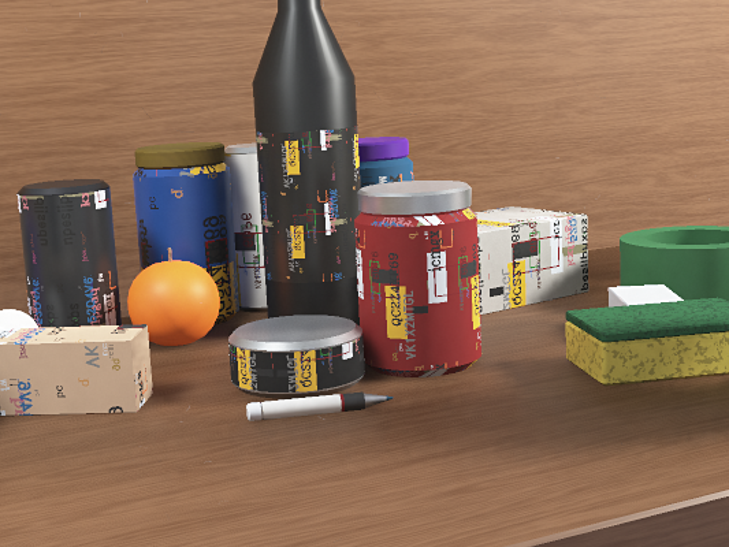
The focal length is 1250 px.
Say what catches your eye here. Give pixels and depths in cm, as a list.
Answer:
- bottle (307,145): 89.6 cm
- can (70,253): 87.7 cm
- jar (417,278): 77.5 cm

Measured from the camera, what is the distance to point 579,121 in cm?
147.2

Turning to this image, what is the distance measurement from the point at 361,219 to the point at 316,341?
8.9cm

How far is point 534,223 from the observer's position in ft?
3.22

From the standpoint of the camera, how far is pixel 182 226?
948 mm

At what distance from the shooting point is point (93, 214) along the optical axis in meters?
0.88

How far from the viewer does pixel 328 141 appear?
2.951ft

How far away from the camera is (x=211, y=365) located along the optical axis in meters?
0.85

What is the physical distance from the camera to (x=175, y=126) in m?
1.25

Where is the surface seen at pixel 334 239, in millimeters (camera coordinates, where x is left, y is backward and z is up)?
(22, -912, 24)

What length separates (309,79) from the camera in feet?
2.91

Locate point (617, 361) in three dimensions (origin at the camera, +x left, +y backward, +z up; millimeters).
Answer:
(-150, -749, -52)

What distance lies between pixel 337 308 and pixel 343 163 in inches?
4.19
